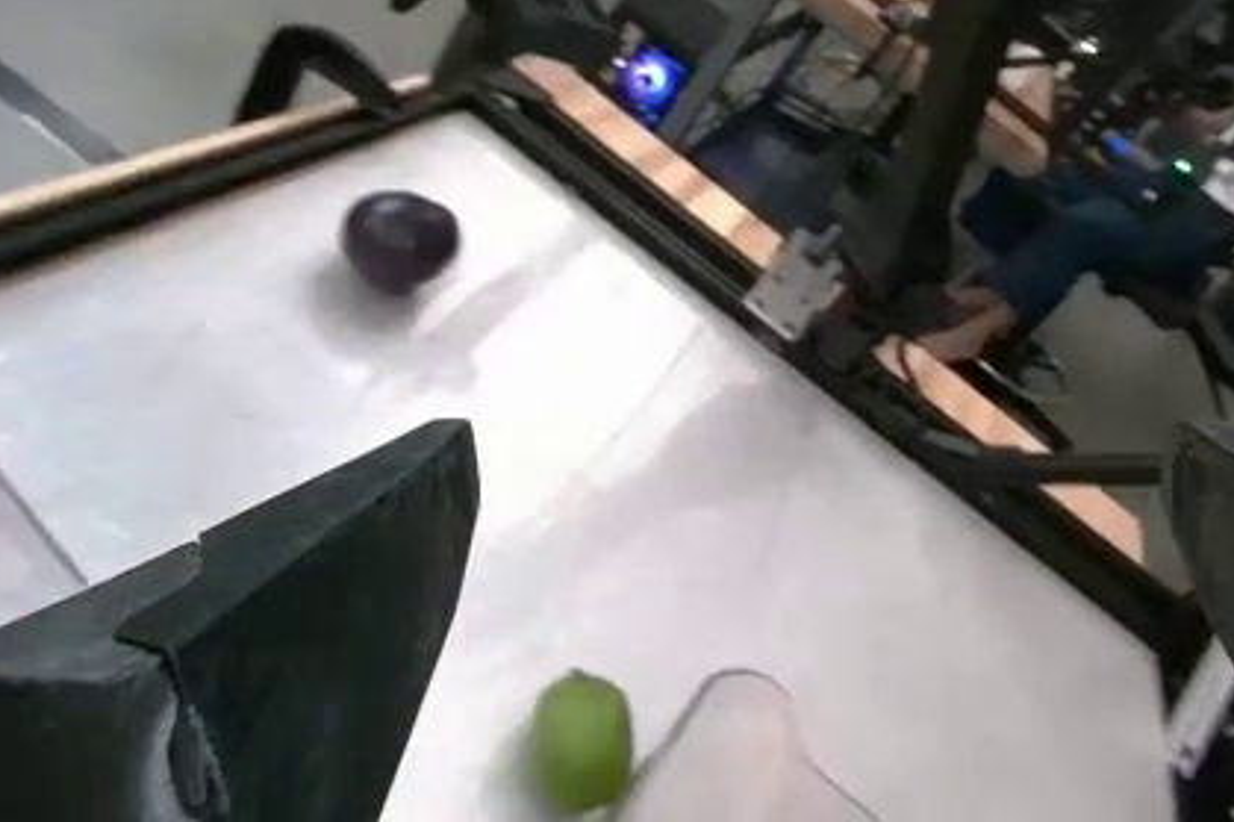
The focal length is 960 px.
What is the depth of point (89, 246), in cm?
48.3
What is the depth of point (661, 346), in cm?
70.8
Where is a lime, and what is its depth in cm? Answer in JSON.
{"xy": [578, 738], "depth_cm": 40.2}
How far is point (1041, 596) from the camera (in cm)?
75.4
